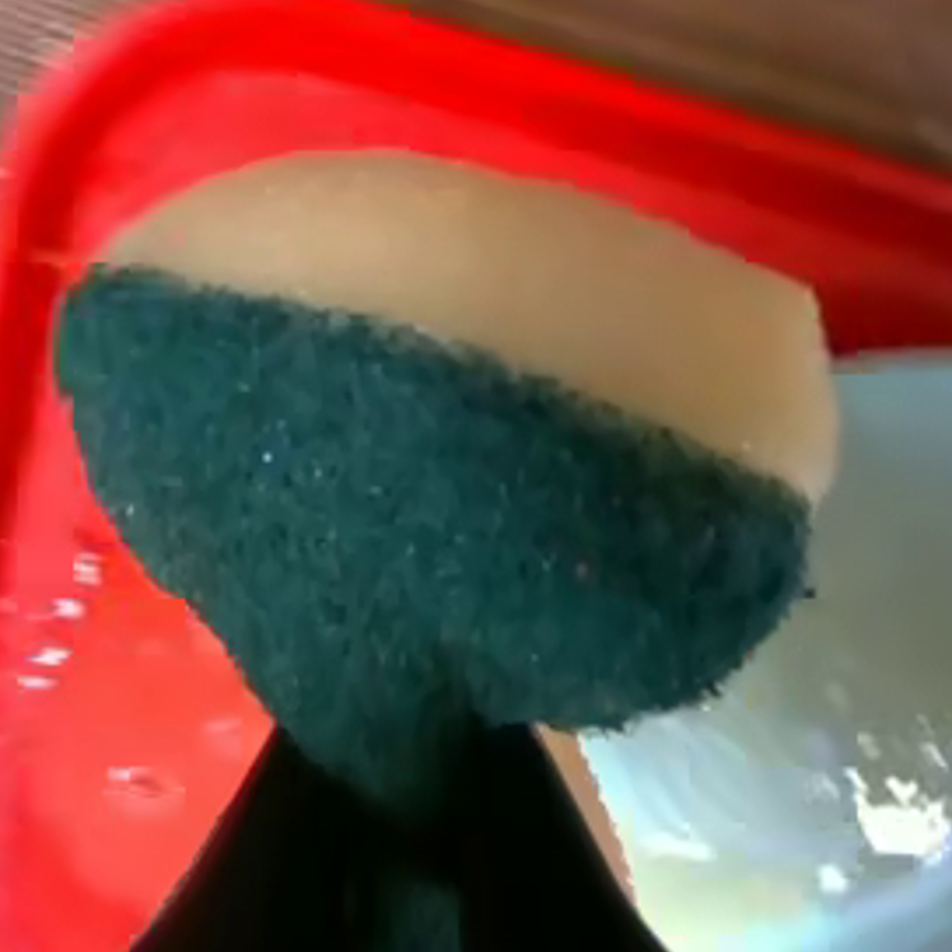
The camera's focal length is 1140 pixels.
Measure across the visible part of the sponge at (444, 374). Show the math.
Actual span ≈ 4.5 cm
Edge pixels: (342, 154), (607, 726)
Apparent span = sqrt((607 - 342)^2 + (726 - 154)^2) = 630 px
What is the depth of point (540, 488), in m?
0.073
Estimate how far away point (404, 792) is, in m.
0.077
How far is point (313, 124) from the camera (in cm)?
20.6
